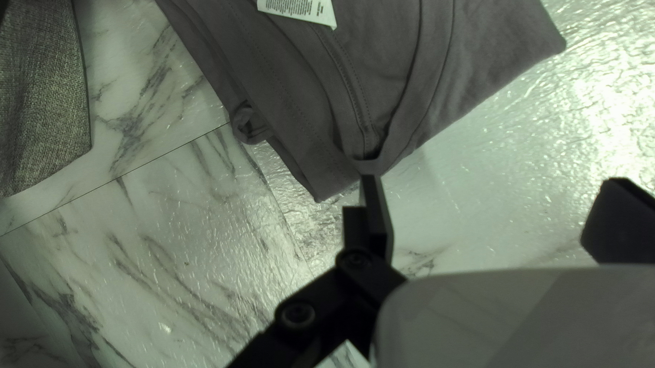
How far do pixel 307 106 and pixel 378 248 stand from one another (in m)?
0.178

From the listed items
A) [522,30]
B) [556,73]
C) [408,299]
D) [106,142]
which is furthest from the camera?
[106,142]

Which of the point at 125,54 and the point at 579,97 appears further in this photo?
the point at 125,54

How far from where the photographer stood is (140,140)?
33.0cm

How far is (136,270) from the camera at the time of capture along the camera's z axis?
0.365 m

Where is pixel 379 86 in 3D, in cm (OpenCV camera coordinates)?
(3.5, -7.4, 25.6)

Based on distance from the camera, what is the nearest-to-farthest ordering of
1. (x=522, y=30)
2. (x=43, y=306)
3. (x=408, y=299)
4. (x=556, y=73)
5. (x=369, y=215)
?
(x=408, y=299) < (x=369, y=215) < (x=522, y=30) < (x=556, y=73) < (x=43, y=306)

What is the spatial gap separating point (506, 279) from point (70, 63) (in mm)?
349

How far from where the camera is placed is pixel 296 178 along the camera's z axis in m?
0.298

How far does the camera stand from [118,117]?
0.328 metres

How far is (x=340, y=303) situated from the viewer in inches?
3.92

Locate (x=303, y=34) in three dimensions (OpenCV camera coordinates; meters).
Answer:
(-0.017, -0.108, 0.251)

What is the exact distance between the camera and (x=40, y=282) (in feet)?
1.282

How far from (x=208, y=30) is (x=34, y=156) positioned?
18.3cm

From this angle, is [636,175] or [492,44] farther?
[636,175]

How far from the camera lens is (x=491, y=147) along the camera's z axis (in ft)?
0.912

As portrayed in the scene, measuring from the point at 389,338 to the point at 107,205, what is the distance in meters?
0.358

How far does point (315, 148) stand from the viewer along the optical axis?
27.6 cm

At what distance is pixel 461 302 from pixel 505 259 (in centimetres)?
25.2

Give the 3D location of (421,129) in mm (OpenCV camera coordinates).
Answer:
(65, -44, 260)

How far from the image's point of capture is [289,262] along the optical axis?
333mm

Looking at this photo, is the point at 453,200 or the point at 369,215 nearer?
the point at 369,215

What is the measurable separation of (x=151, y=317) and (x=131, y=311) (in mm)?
23
